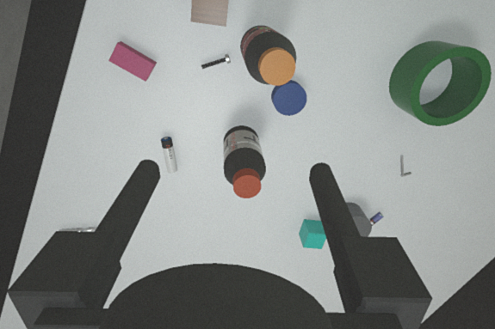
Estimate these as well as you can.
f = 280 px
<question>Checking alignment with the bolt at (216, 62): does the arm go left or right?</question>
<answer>Left.</answer>
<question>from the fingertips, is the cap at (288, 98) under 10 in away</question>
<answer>Yes.</answer>
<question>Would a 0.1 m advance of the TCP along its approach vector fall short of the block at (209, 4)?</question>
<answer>Yes.</answer>
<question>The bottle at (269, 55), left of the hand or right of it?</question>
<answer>Right.</answer>
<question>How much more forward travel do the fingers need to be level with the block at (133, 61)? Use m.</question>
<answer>Roughly 0.180 m.</answer>
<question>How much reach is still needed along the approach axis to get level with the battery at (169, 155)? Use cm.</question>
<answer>Roughly 18.0 cm.</answer>
